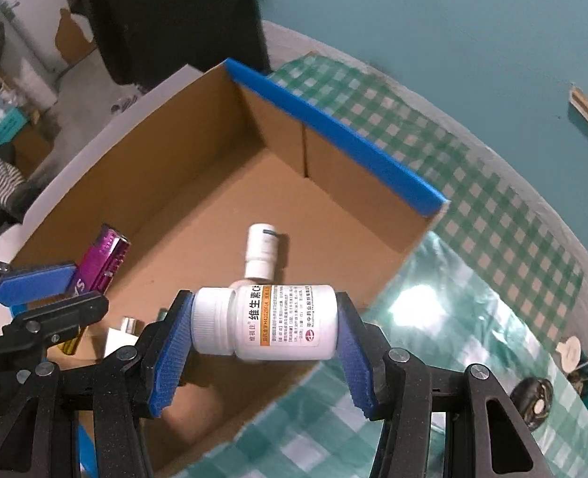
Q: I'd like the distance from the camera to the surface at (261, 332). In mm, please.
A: 104mm
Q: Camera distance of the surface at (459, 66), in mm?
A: 516mm
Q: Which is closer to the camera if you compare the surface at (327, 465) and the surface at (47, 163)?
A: the surface at (327, 465)
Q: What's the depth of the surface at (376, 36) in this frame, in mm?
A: 630mm
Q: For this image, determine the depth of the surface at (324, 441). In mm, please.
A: 212mm
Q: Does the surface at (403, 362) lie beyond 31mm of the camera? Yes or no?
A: yes
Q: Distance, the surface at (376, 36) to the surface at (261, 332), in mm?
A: 821mm
